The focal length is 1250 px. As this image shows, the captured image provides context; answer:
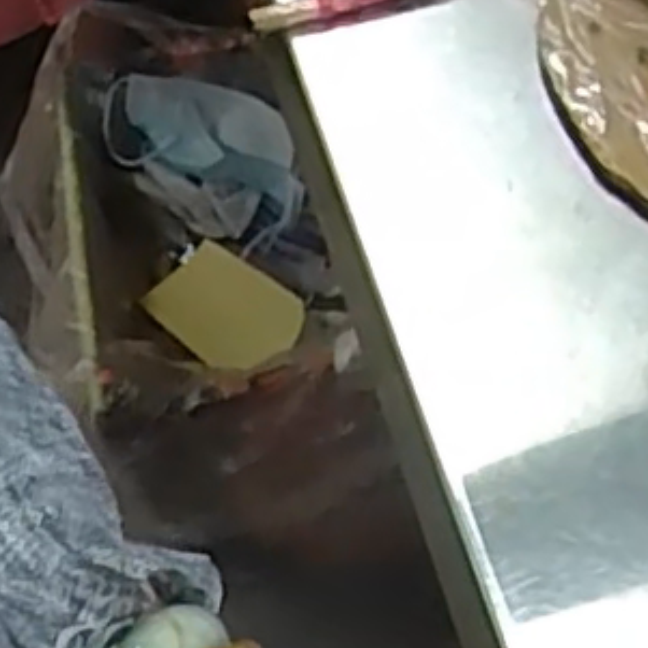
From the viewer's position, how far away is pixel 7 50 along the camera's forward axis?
1.202 metres

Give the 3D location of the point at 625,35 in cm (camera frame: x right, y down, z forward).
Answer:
(10.8, -10.4, 45.3)

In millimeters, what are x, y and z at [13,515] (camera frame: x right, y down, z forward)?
(-73, 45, 293)

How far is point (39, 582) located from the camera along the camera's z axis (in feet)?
0.943

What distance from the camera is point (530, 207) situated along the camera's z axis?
41.9 cm

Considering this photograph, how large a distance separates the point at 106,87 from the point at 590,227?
0.577 metres

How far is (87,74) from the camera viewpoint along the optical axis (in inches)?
36.59

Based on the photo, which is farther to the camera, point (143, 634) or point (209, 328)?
point (209, 328)

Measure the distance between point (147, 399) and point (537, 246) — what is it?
1.361 feet

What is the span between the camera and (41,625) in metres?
0.280

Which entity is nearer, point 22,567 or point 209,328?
point 22,567

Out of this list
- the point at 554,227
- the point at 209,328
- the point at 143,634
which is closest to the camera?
the point at 143,634

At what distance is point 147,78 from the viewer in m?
0.929

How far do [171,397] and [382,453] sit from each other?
0.157 m

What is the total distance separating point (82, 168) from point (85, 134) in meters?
0.026

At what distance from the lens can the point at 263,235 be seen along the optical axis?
94.7cm

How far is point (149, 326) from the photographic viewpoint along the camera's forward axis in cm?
86.3

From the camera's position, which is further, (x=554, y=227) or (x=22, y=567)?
(x=554, y=227)

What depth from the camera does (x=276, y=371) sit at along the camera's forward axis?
0.778 m

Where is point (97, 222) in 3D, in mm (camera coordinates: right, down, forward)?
(-168, -75, 917)

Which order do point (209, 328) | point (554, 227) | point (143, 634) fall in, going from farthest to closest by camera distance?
point (209, 328) → point (554, 227) → point (143, 634)

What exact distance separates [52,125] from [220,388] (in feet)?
0.833
